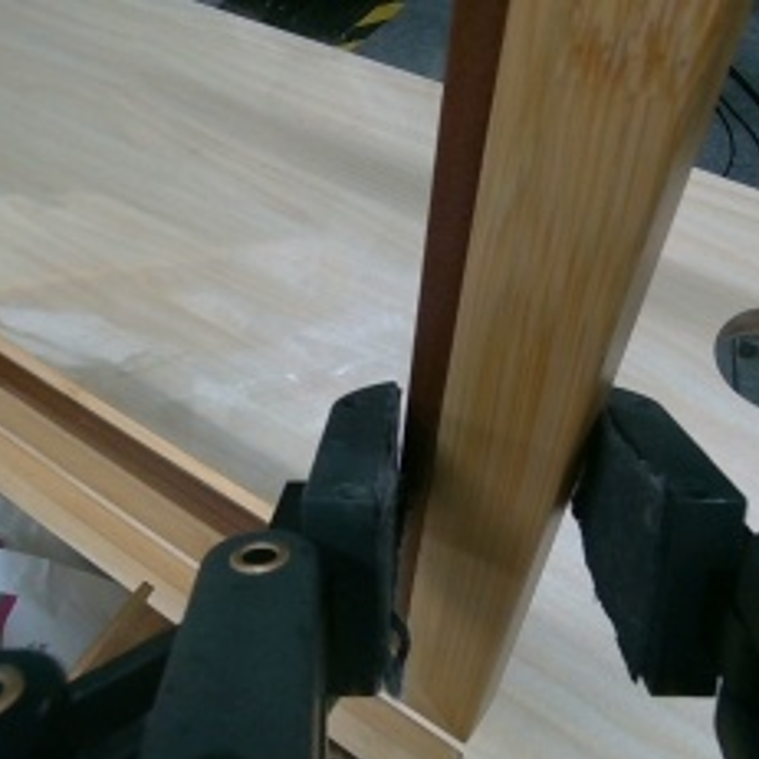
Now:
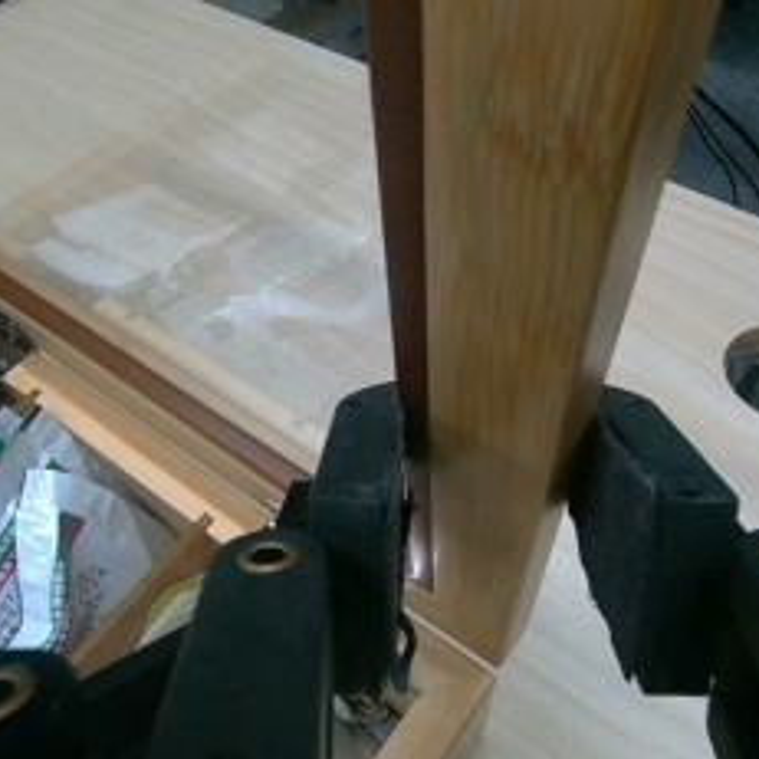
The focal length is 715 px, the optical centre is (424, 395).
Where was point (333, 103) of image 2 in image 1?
[292, 90]
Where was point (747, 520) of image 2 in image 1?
[753, 522]
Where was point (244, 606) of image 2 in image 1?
on the gripper
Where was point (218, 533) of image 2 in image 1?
[159, 603]
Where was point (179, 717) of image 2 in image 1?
on the gripper
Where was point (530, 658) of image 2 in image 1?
[517, 691]
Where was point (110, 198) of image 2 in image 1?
[59, 211]
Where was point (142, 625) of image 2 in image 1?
hidden
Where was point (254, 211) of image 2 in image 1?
[211, 215]
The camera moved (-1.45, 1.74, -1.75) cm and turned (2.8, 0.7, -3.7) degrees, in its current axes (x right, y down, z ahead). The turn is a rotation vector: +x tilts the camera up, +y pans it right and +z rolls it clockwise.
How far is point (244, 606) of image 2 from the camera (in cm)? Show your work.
Same point in image 1: it moves with the camera, so can't triangulate
Depth by eye ≈ 6.1 cm
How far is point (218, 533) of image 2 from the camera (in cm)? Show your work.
Same point in image 1: (159, 603)
Lens distortion: small
With the camera's turn undone = (159, 603) rotated by (-2.8, -0.7, 3.7) degrees = (131, 624)
Disparity in y = 624 − 533 = 91 px
Pixels from centre = 624 − 395 = 229 px
Depth = (focal length × move down − pixels from centre × move ahead) ÷ disparity = (715 × 1.74 − 229 × (-1.75)) ÷ 91 = (1244.1 − (-400.75)) ÷ 91 = 1644.85 ÷ 91 = 18.1 cm
